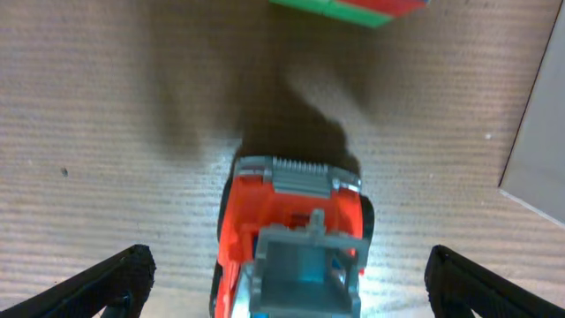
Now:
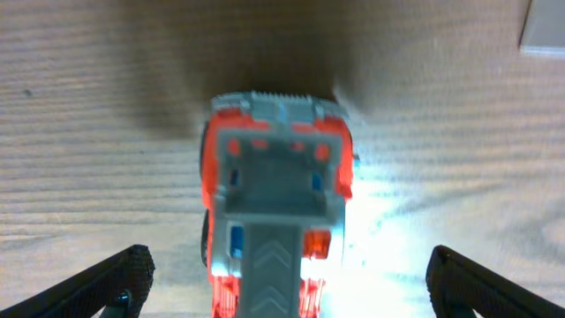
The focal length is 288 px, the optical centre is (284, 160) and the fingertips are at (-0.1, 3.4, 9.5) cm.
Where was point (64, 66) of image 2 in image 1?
[103, 155]
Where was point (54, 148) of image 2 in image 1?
[76, 220]
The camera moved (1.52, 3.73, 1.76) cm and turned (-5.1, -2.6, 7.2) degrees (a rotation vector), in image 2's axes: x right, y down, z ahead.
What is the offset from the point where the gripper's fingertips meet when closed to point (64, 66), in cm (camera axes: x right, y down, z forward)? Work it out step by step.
In image 1: (103, 155)
Lens distortion: small
Without the rotation = (103, 155) rotated by (5.1, 2.6, -7.2) degrees = (120, 151)
Shift in y = 151 - 66 = 85 px
Pixels from centre = 151 - 160 = -9 px
Depth = (focal length × move down - pixels from centre × move ahead) / shift = (288 × 3.73 - (-9) × 1.76) / 85 = (1074.24 - (-15.84)) / 85 = 1090.08 / 85 = 12.8 cm
Right of the camera ≈ -10.0 cm
Down from the camera ≈ -4.2 cm
Offset = (right, down, depth) - fingertips = (-10.0, -4.2, 12.8) - (-0.1, 3.4, 9.5) = (-9.9, -7.6, 3.3) cm
Between the fingers? no
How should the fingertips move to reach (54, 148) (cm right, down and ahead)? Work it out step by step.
In image 1: (76, 220)
Lens distortion: small
Without the rotation = (76, 220) rotated by (5.1, 2.6, -7.2) degrees = (106, 216)
Shift in y = 216 - 148 = 68 px
Pixels from centre = 216 - 160 = 56 px
Depth = (focal length × move down - pixels from centre × move ahead) / shift = (288 × 3.73 - 56 × 1.76) / 68 = (1074.24 - 98.56) / 68 = 975.68 / 68 = 14.3 cm
Right of the camera ≈ -11.6 cm
Down from the camera ≈ -0.6 cm
Offset = (right, down, depth) - fingertips = (-11.6, -0.6, 14.3) - (-0.1, 3.4, 9.5) = (-11.5, -4.0, 4.8) cm
Between the fingers? no
